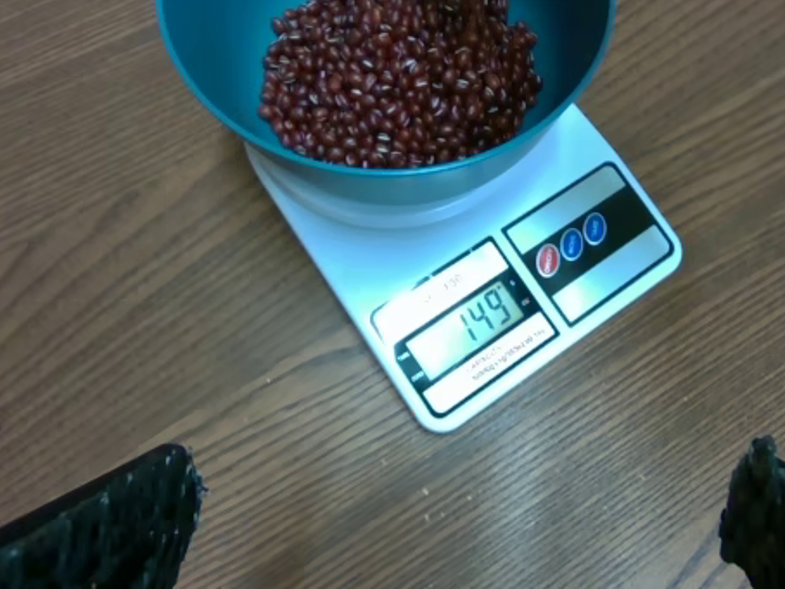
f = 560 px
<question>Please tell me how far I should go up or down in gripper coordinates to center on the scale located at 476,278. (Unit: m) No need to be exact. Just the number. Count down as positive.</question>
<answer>0.04</answer>
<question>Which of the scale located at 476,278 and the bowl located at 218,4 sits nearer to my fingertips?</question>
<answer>scale</answer>
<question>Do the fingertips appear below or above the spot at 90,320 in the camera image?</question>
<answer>below</answer>
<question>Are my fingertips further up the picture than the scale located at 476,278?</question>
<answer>no</answer>
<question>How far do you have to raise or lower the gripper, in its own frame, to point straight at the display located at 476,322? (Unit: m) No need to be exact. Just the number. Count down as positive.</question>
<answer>0.06</answer>
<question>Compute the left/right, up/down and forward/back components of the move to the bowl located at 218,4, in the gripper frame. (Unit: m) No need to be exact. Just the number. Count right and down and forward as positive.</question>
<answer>(-0.10, -0.07, 0.18)</answer>
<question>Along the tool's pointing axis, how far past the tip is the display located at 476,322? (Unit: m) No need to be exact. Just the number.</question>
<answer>0.15</answer>
